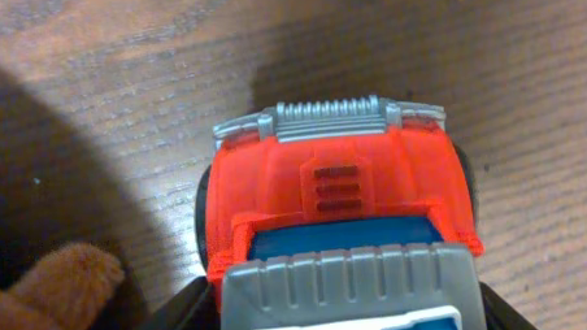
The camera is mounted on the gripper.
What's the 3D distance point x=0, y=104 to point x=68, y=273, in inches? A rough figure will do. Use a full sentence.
A string stretched from point x=0, y=104 to point x=68, y=273 would measure 2 inches.

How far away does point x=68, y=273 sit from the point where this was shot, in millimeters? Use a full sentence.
The camera is separated from point x=68, y=273 by 123 millimeters.

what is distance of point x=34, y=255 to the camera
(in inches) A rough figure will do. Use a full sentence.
The range from the camera to point x=34, y=255 is 5 inches.

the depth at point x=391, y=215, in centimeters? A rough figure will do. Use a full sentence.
From where the picture was taken, point x=391, y=215 is about 8 centimeters away.

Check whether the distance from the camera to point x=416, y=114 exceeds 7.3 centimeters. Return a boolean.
True

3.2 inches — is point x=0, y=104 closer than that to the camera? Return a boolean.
False

